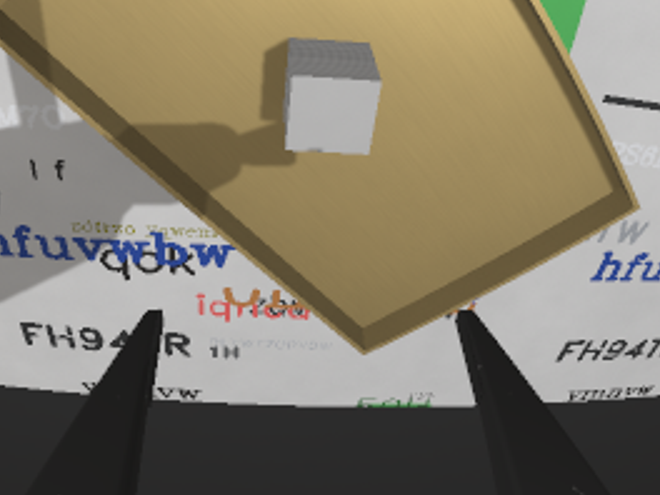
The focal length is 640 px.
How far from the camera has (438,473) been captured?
179.9cm

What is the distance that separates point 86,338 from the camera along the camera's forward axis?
1.075 ft

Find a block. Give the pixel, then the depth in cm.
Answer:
[331, 96], 20.2 cm

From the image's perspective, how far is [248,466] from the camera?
1687mm

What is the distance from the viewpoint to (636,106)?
250mm

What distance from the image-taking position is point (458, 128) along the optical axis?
24.9 cm

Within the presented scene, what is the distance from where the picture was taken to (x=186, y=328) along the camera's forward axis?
0.326 metres
